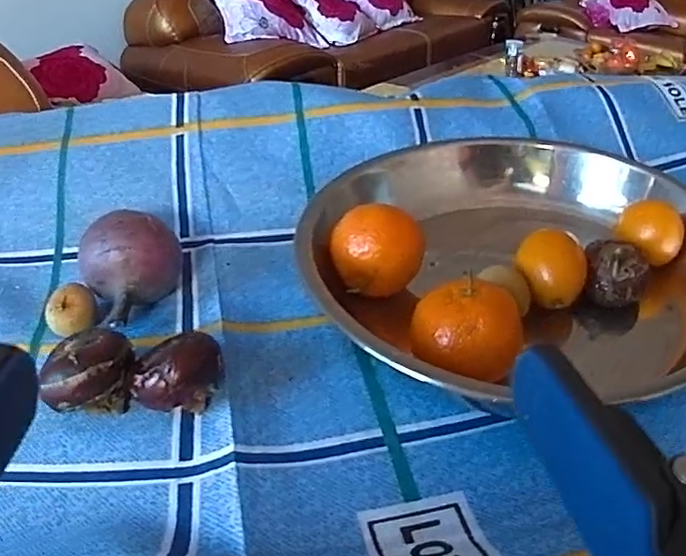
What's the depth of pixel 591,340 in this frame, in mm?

Approximately 253 mm

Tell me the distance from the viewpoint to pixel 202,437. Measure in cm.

Approximately 21.5 cm

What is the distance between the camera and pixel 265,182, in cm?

Approximately 34.5 cm

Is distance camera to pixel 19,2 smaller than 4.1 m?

Yes

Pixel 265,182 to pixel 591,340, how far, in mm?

Approximately 209 mm

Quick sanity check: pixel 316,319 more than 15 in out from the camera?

No

